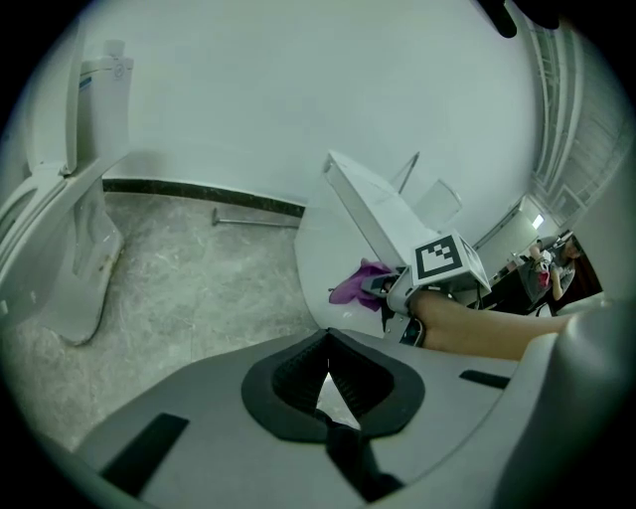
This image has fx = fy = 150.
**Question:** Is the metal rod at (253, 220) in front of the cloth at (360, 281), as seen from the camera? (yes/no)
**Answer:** No

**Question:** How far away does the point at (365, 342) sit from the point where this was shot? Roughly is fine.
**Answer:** 0.09 metres

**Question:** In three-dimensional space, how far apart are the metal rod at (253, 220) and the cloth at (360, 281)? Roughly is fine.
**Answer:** 0.80 metres

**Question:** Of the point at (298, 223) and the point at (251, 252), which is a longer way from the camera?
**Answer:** The point at (298, 223)

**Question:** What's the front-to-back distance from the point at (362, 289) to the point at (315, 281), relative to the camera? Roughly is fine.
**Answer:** 0.33 metres

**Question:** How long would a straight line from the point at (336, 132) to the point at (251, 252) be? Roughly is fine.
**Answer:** 0.79 metres

